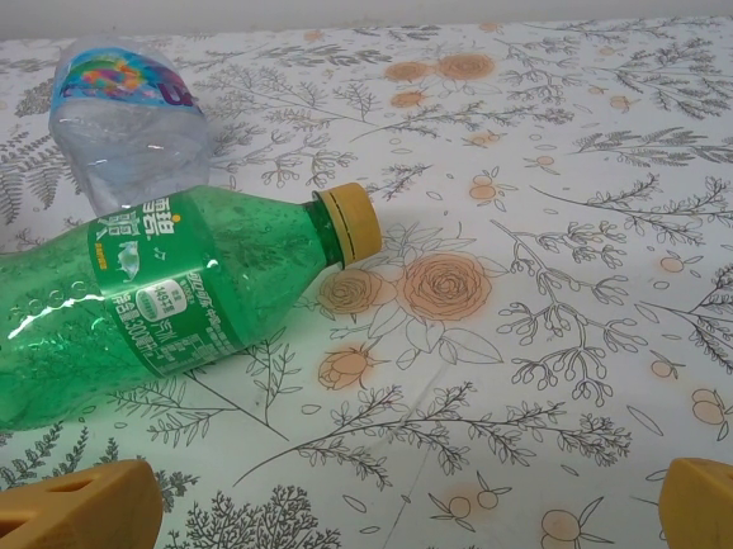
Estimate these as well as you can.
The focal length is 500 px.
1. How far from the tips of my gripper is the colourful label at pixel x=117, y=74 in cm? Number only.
26.6
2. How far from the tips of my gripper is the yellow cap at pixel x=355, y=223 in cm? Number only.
11.5
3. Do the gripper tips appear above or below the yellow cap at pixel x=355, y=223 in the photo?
below
